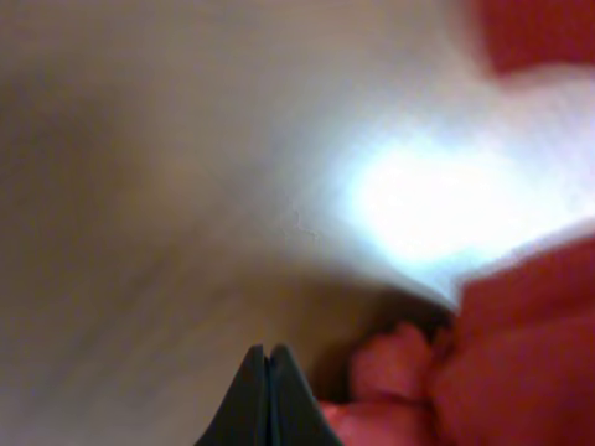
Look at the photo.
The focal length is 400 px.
Please give distance of the spot at (x=232, y=348) from the spot at (x=402, y=156). Measure in cm. A rough figure will do.
18 cm.
From the camera, how far is the spot at (x=393, y=180) (cm)? A rough figure will do.
30 cm.
In this picture, how far from the camera is the spot at (x=234, y=154) (cm)? A rough figure will do.
25 cm.
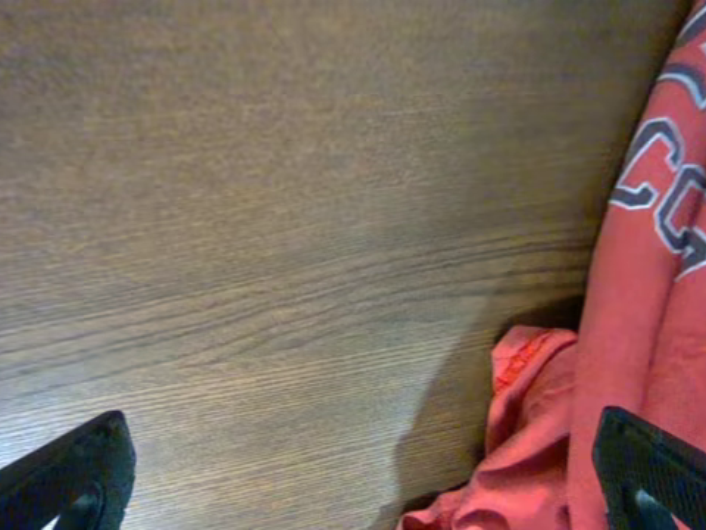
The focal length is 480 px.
Please give distance of the spot at (x=596, y=289) from the spot at (x=49, y=122). Measure in cm. A rough figure will do.
26 cm.
From the camera, how far is the spot at (x=596, y=289) (cm)? A rough figure will do.
24 cm.
In this picture, how far from the camera is the spot at (x=199, y=355) (cm)? A rough figure will do.
23 cm.
